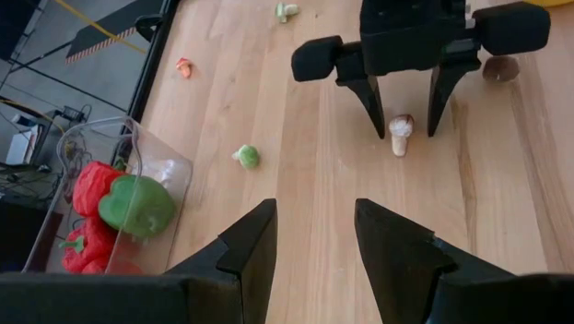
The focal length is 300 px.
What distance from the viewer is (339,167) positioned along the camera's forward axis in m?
0.32

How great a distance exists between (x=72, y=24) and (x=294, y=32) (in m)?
4.50

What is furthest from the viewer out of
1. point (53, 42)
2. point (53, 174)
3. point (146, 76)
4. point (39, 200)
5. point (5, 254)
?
point (53, 42)

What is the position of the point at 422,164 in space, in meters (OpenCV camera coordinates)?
(0.128, 0.003, 0.281)

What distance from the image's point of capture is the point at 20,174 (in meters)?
2.48

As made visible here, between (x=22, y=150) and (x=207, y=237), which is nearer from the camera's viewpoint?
(x=207, y=237)

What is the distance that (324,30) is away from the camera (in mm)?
413

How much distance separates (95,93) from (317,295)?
3123mm

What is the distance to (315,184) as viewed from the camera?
1.074ft

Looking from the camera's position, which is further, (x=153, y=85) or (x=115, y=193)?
(x=153, y=85)

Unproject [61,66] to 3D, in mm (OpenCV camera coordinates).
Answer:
(-2551, -1073, 3364)

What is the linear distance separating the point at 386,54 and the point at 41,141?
3.20m

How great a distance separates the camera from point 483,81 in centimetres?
28.4

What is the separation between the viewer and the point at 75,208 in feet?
1.35

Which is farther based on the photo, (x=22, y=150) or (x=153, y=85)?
(x=22, y=150)

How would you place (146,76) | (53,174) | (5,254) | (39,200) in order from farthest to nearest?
(53,174), (39,200), (5,254), (146,76)

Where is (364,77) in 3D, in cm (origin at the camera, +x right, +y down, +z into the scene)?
(6.7, -7.3, 25.7)

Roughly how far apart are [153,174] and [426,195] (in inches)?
12.52

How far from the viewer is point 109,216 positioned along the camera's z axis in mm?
354

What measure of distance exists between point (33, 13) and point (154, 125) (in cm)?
496.7

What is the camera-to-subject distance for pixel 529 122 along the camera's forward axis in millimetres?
253

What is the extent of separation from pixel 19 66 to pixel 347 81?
4958 mm

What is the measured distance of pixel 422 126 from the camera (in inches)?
11.63
